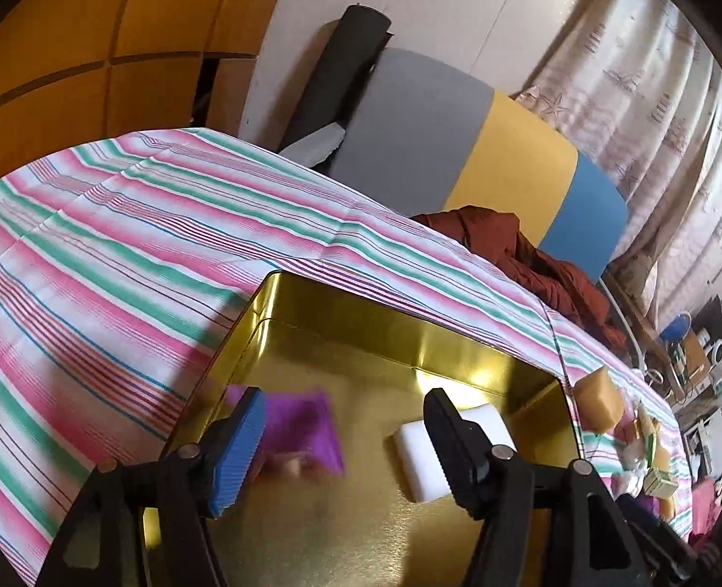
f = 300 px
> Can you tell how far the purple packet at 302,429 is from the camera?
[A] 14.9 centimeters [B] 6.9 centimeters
[A]
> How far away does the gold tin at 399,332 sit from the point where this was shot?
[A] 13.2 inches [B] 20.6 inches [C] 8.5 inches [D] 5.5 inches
[C]
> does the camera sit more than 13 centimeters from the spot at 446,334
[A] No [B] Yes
[B]
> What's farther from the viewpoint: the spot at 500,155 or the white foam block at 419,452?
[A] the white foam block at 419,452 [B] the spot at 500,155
[B]
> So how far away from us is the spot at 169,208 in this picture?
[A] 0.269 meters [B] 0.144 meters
[A]
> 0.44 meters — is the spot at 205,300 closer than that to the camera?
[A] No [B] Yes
[B]
